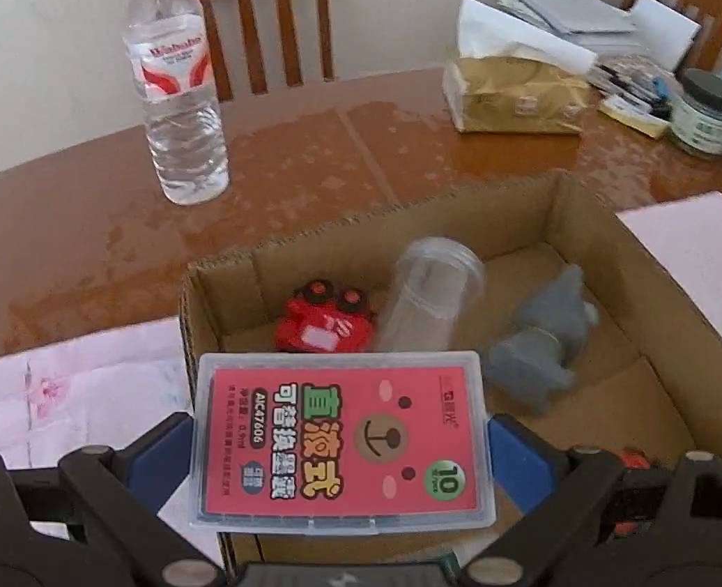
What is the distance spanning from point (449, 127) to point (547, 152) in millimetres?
98

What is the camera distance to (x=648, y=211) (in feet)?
1.288

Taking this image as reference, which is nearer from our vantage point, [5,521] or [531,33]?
[5,521]

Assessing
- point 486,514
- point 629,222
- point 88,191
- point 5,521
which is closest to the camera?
point 5,521

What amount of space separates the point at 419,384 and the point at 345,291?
0.149 metres

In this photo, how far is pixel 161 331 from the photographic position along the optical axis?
1.049 feet

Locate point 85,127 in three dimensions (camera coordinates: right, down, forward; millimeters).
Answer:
(-646, -392, 1056)

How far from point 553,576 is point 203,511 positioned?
98 mm

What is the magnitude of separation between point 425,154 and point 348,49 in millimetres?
845

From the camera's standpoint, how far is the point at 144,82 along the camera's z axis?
12.99 inches

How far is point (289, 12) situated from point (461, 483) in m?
1.094

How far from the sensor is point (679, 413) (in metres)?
0.254

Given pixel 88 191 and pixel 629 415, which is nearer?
pixel 629 415

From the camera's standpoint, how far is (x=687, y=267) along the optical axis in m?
0.350

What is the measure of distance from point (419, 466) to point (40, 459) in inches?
9.83

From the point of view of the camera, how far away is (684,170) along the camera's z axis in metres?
0.439

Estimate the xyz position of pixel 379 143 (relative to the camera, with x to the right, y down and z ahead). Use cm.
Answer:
(1.7, -13.8, 46.5)

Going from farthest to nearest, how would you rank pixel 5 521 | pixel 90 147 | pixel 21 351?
pixel 90 147, pixel 21 351, pixel 5 521

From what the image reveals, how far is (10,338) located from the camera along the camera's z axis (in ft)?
1.071

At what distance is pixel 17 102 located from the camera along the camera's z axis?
0.940 metres

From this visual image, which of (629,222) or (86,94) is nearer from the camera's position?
(629,222)

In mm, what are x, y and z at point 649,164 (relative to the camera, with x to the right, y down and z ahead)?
(284, -127, 445)

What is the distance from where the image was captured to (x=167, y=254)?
37.9cm
